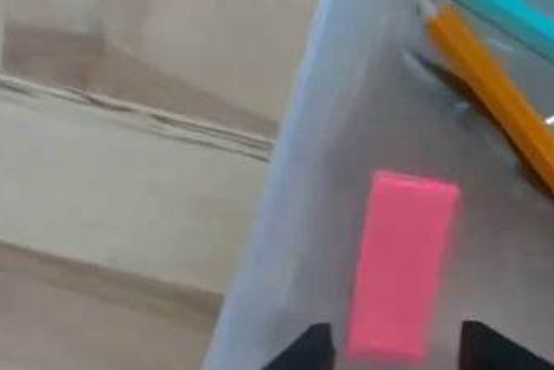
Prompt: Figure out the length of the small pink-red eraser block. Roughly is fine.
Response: 2 inches

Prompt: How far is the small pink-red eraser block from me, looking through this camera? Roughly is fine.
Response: 5 inches

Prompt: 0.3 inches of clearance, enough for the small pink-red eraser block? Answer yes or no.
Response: no

